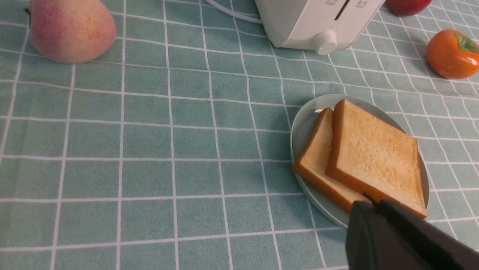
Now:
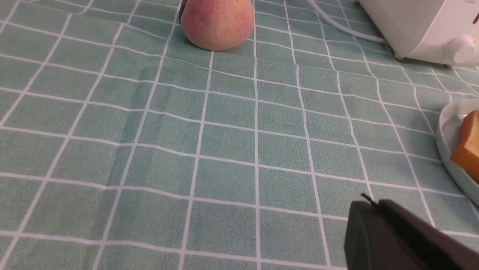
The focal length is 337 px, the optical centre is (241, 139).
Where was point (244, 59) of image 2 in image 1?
[110, 69]
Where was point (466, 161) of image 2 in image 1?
[302, 172]
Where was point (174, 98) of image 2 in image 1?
[30, 137]
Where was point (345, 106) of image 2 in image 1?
[213, 114]
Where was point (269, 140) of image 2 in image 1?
[133, 168]
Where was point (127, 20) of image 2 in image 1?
out of view
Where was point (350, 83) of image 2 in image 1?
[221, 85]
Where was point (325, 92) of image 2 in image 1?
[197, 97]
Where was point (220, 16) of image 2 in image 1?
[71, 40]
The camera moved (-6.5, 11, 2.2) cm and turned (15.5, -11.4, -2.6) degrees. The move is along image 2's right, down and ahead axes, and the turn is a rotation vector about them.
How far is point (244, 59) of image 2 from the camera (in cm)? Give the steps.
In image 1: (110, 69)
Lens distortion: small
With the camera's turn undone = (110, 69) rotated by (-15.5, 11.4, 2.6) degrees = (186, 159)
Shift in y = 159 − 59 = 100 px
Pixels from centre = 159 − 139 = 20 px
Depth = (focal length × move down − pixels from centre × move ahead) / shift = (337 × 11 − 20 × 2.2) / 100 = (3707 − 44) / 100 = 3663 / 100 = 36.6 cm
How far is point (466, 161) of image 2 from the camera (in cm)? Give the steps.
In image 1: (302, 172)
Lens distortion: small
With the camera's turn undone = (302, 172) rotated by (-15.5, 11.4, 2.6) degrees = (378, 279)
Shift in y = 279 − 161 = 118 px
Pixels from centre = 279 − 139 = 140 px
Depth = (focal length × move down − pixels from centre × move ahead) / shift = (337 × 11 − 140 × 2.2) / 118 = (3707 − 308) / 118 = 3399 / 118 = 28.8 cm
